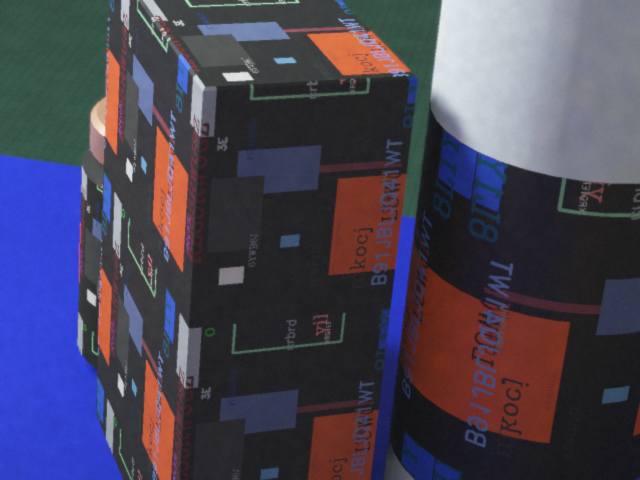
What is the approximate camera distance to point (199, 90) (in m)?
0.47

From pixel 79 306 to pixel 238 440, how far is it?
148mm

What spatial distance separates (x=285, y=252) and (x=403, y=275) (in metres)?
0.25

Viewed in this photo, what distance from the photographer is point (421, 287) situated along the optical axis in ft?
1.73

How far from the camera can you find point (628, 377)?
1.675 ft

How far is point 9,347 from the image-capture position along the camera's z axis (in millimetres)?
671

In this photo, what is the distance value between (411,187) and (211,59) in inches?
69.03

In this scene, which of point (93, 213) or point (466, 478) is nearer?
point (466, 478)

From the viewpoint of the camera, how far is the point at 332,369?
527 mm

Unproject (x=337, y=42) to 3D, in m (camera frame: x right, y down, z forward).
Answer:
(0.005, -0.057, 0.507)

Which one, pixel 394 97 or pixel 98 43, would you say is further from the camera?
pixel 98 43

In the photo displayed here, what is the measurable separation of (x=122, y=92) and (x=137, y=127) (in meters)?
0.02

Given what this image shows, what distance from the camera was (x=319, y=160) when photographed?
49.2 cm

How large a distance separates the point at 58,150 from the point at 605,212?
1811mm

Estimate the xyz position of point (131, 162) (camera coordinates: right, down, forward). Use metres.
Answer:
(-0.059, -0.024, 0.552)

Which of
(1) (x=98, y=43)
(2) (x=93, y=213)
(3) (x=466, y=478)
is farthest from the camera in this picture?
(1) (x=98, y=43)

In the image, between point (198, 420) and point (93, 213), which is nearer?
point (198, 420)

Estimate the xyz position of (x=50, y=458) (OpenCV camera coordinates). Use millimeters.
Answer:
(-93, 75, 609)

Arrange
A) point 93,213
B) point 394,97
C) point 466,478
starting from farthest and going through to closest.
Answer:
point 93,213 > point 466,478 > point 394,97

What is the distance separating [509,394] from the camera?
1.678 ft

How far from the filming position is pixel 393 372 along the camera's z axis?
26.72 inches

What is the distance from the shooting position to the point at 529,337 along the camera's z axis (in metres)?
0.50

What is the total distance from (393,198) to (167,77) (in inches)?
2.88
